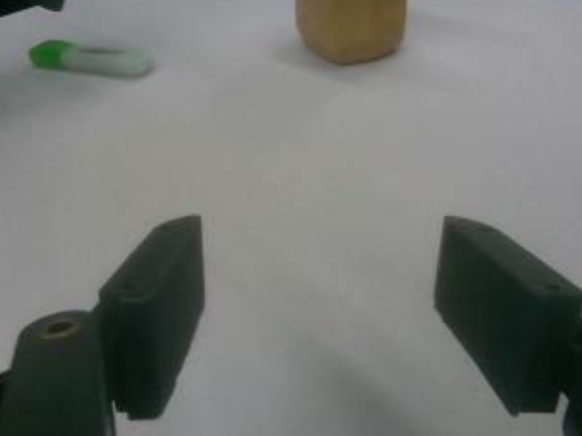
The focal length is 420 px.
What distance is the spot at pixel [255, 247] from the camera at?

The camera is separated from the spot at pixel [255, 247] by 0.191 m.

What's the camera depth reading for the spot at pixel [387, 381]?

The estimated depth of the spot at pixel [387, 381] from the camera is 0.145 m.

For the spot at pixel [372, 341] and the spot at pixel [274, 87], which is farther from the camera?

When the spot at pixel [372, 341] and the spot at pixel [274, 87] are compared by camera distance, the farther is the spot at pixel [274, 87].

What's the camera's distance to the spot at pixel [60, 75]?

The distance from the camera to the spot at pixel [60, 75] is 0.326 m.

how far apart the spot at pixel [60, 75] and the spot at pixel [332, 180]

The Euclidean distance from the spot at pixel [60, 75] to the spot at pixel [332, 180] measures 0.251 m.

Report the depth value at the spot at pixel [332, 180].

The depth of the spot at pixel [332, 180] is 0.218 m.

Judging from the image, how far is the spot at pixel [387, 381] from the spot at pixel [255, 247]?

Taking depth into account, the spot at pixel [387, 381] and the spot at pixel [255, 247] are 0.081 m apart.

